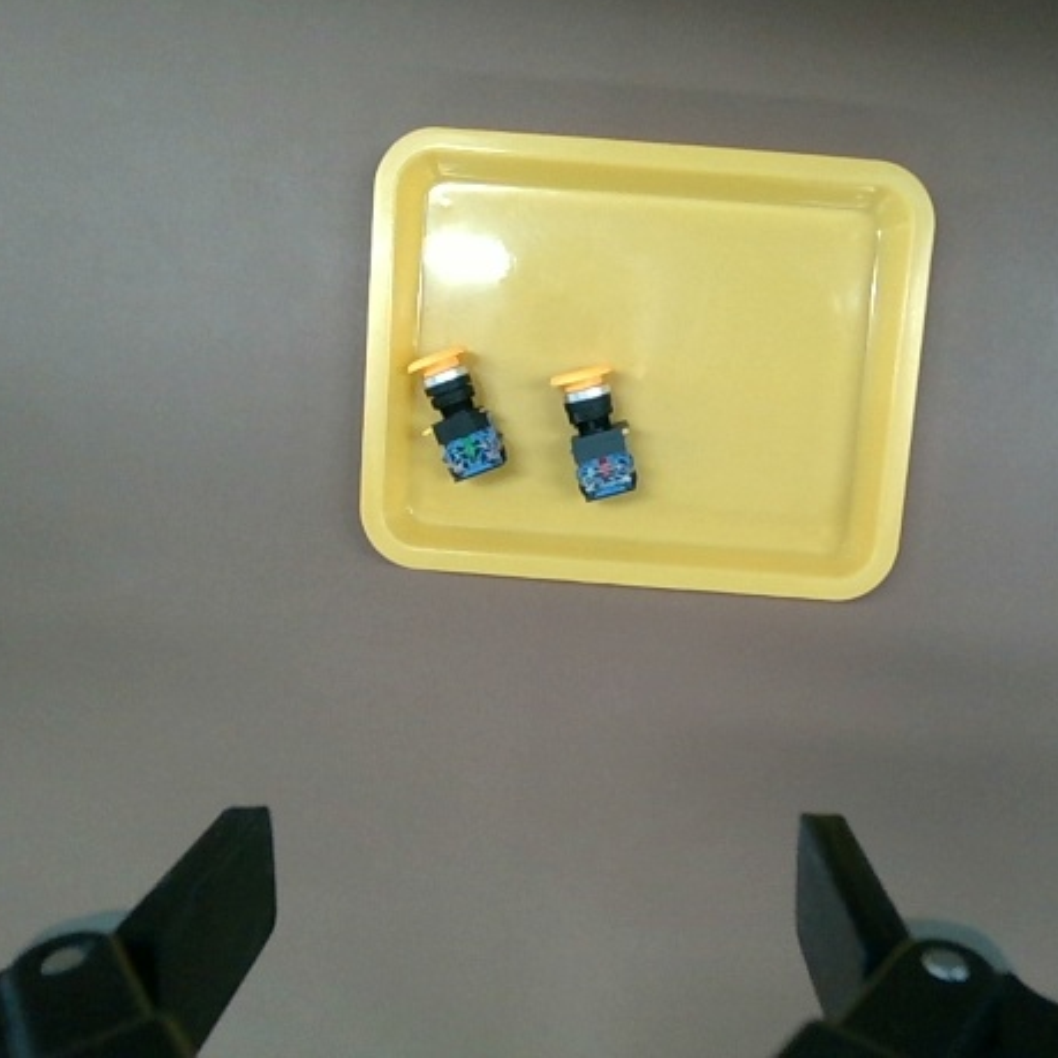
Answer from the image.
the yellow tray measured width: 13 inches
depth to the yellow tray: 22 inches
